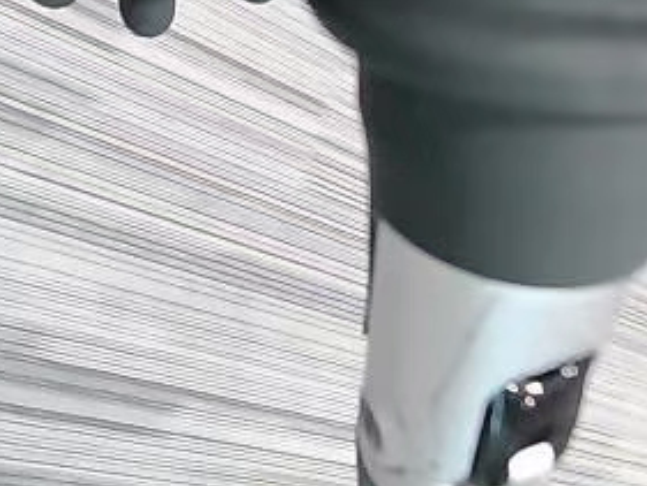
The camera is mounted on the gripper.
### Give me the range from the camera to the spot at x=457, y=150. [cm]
~6.3cm

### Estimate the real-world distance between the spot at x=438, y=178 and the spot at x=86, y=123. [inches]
~22.1in

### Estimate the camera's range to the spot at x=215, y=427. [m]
~0.679m

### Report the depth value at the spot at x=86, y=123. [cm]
~57.5cm

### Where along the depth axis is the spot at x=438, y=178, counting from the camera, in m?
~0.066m

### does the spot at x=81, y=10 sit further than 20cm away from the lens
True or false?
true

